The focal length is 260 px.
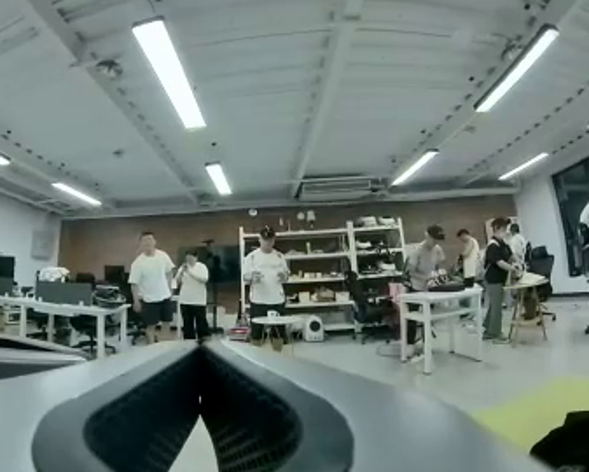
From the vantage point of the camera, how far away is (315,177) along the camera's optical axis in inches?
192.46

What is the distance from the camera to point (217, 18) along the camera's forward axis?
4.929 feet

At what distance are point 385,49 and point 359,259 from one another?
3.612 metres

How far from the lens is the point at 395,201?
551.0 cm

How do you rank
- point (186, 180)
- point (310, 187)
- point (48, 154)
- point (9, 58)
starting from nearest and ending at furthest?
point (9, 58)
point (48, 154)
point (186, 180)
point (310, 187)

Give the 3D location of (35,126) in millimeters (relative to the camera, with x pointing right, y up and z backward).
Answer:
(-2900, 1271, -1921)

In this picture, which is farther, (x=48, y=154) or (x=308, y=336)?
(x=308, y=336)

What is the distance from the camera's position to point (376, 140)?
3.872 m

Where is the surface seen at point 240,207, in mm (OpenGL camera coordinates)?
(-990, 535, -4878)

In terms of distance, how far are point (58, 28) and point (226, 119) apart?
197.4 cm

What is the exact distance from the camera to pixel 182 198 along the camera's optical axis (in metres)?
4.577

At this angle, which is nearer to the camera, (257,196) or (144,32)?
(144,32)

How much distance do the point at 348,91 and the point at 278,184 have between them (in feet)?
8.012

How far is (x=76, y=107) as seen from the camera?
1.882 metres

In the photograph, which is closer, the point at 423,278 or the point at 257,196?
the point at 423,278

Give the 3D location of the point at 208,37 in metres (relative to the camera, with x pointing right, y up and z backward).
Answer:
(-0.562, 1.539, -1.650)

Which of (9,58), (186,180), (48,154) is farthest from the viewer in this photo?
(186,180)

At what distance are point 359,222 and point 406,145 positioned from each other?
160.9 cm

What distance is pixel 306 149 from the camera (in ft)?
11.441

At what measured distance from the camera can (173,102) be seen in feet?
5.736

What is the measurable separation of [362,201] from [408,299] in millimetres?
2724

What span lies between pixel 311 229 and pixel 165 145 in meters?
3.027

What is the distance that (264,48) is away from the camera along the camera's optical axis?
1897 mm
